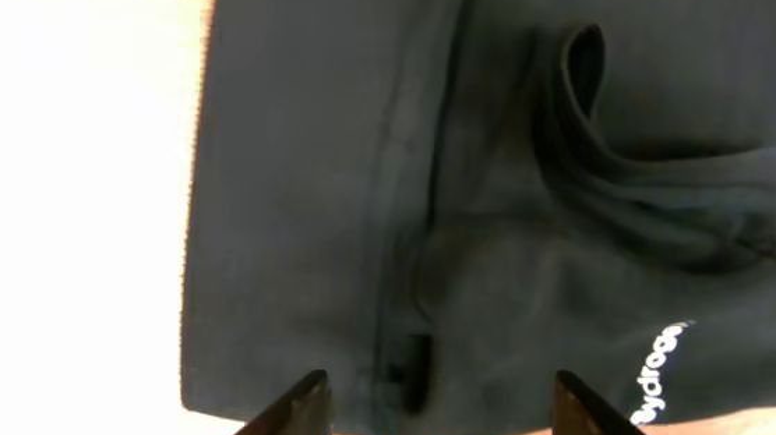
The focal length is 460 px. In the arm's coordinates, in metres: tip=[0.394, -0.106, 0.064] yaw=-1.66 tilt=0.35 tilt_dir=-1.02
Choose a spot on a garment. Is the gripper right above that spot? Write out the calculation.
Garment: pixel (526, 198)
Where the gripper would land: (387, 280)
Error right in the image ≈ 0.053 m
Error up in the image ≈ 0.027 m
Image right, in the arm's axes = (cos(yaw), sin(yaw)) = (cos(-1.66), sin(-1.66)) = (-0.089, -0.996)
Image up, in the arm's axes = (-sin(yaw), cos(yaw)) = (0.996, -0.089)
Move = error right × image right + error up × image up = 0.053 × (-0.089, -0.996) + 0.027 × (0.996, -0.089) = (0.022, -0.055) m
Target = tip + move = (0.394, -0.106) + (0.022, -0.055) = (0.416, -0.161) m
Distance to move = √(0.022² + (-0.055)²) = 0.059 m
Lined up (within 0.02 m)? 0.059 ≥ 0.02, so no
